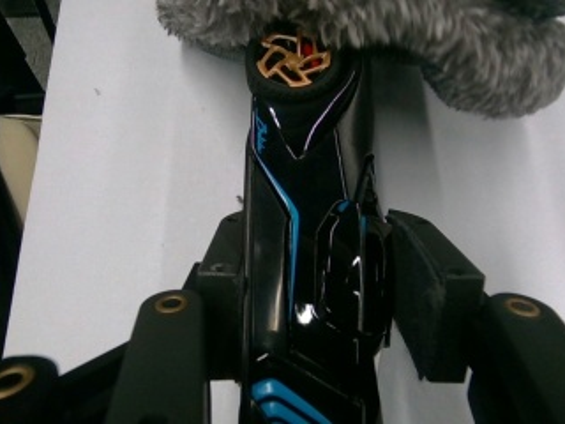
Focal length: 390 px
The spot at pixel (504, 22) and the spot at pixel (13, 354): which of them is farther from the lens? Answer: The spot at pixel (13, 354)
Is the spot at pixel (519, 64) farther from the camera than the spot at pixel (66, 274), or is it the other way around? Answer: The spot at pixel (66, 274)
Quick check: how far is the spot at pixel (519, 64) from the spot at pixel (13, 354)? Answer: 18.2 centimetres
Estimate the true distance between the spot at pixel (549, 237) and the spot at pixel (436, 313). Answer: 10.0 centimetres
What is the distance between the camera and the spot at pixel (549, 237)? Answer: 13.8 centimetres
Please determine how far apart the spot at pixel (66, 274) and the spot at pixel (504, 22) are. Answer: 15.9 centimetres
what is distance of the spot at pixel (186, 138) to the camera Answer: 15.4 centimetres
